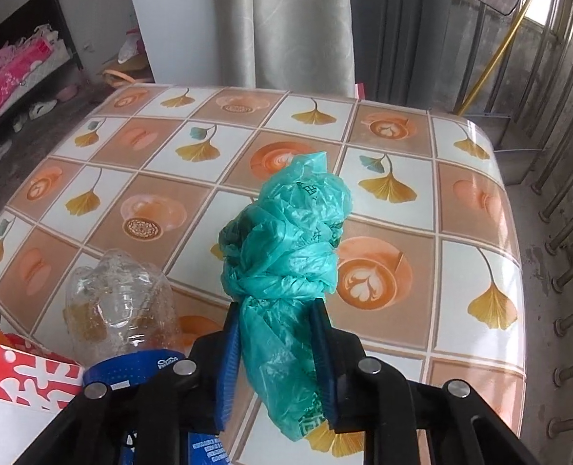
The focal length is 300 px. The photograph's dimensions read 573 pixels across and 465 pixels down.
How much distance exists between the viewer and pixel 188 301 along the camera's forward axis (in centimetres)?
20.6

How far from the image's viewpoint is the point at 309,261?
0.396 ft

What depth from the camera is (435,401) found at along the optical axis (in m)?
0.067

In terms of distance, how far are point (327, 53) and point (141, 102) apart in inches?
17.85

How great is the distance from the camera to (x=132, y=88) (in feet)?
1.442

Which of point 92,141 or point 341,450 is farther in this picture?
point 92,141

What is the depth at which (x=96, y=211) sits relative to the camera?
0.864 ft

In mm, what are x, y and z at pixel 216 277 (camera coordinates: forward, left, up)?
(218, 52, -33)

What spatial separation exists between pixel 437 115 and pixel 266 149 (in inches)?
9.43

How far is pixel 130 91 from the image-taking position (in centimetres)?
43.4

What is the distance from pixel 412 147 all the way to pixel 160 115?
12.84 inches

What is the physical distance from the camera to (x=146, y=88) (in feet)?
1.414

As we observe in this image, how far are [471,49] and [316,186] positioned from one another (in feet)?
4.466

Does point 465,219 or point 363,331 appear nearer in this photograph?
point 363,331

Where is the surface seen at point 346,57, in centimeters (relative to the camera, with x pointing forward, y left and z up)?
(61.6, -14.5, 41.3)

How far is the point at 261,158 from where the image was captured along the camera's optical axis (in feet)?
0.978

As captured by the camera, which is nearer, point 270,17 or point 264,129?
point 264,129

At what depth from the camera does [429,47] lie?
576 millimetres

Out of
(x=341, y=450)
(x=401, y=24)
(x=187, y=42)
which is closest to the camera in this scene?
(x=341, y=450)

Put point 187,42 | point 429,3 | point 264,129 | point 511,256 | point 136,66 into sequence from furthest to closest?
1. point 136,66
2. point 187,42
3. point 429,3
4. point 264,129
5. point 511,256

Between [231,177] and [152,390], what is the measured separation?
23.8 centimetres

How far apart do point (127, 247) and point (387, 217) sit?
0.742 feet

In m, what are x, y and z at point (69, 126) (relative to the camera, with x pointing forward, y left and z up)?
(1.339, 1.261, 0.632)
